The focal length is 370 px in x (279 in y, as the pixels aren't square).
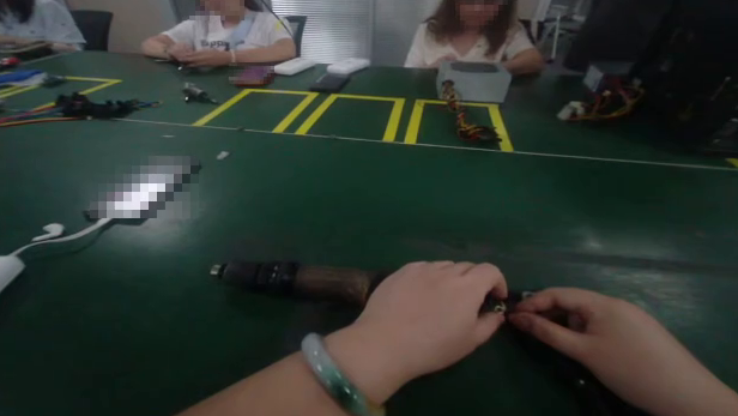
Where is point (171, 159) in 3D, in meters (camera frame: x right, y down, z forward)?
(-0.302, -0.097, 0.543)

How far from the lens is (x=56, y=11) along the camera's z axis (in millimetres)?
1309

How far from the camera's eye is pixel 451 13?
106.2cm

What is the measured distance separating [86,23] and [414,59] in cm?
154.0

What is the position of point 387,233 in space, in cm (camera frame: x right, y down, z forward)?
(2.2, 3.7, 47.4)

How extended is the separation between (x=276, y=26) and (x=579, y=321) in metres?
1.391

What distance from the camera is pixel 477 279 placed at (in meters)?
0.327

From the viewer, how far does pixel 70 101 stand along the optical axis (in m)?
0.755

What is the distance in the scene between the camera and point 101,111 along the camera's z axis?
2.397ft

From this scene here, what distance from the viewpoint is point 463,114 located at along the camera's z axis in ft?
2.439

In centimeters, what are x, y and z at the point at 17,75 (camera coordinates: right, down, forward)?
(-100.8, -49.4, 92.4)

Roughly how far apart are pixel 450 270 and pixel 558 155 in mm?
429

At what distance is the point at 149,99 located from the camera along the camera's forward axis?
79.0 cm

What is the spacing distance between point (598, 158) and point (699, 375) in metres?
0.452

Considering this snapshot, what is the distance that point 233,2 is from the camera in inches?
44.57

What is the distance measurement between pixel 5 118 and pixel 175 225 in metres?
0.633

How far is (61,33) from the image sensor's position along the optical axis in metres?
1.380
